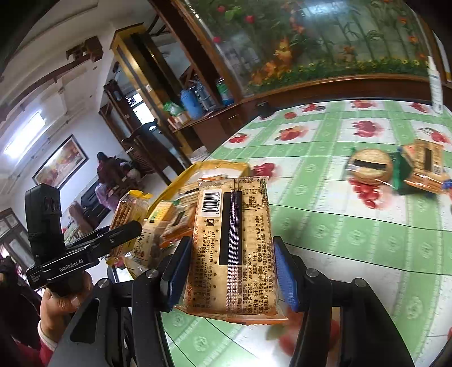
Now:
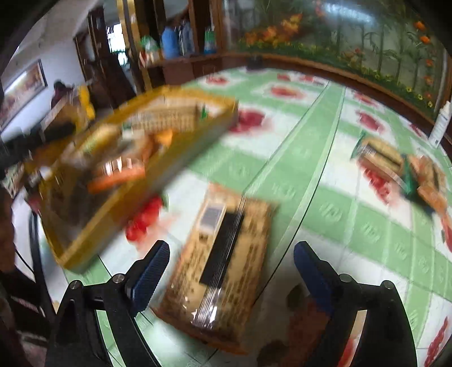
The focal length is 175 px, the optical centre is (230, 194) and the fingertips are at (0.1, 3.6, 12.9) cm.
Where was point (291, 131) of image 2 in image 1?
[293, 173]
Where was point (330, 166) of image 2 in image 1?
[323, 192]
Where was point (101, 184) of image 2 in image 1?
[168, 241]
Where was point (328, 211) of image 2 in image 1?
[317, 230]
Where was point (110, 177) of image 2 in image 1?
[173, 236]
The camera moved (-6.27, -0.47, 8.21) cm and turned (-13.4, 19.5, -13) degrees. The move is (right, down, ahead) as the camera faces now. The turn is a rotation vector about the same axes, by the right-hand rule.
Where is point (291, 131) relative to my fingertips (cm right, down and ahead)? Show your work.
Match in image 1: (293, 173)
Lens distortion: small
Without the rotation = (293, 173) rotated by (13.4, -19.5, 13) degrees = (240, 140)
Disparity in x = 240 − 291 = -51 px
Pixels from centre = 240 − 230 = 10 px
Depth = (focal length × move right − pixels from centre × move ahead) / disparity = (175 × (-6.27) − 10 × 8.21) / (-51) = (-1097.25 − 82.1) / (-51) = -1179.35 / (-51) = 23.1 cm
Right of the camera ≈ 8.9 cm
Down from the camera ≈ -9.2 cm
From the fingertips = (right, down, depth) − fingertips = (8.9, -9.2, 23.1) − (0.1, 3.6, 12.9) = (8.8, -12.8, 10.2) cm
Between the fingers? no
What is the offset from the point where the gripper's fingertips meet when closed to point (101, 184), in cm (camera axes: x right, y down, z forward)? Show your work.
Match in image 1: (168, 241)
Lens distortion: too large to triangulate
Estimated depth ≈ 13.5 cm
Right of the camera ≈ -12.5 cm
Down from the camera ≈ -0.9 cm
From the fingertips = (right, down, depth) − fingertips = (-12.5, -0.9, 13.5) − (0.1, 3.6, 12.9) = (-12.6, -4.5, 0.6) cm
Between the fingers? no
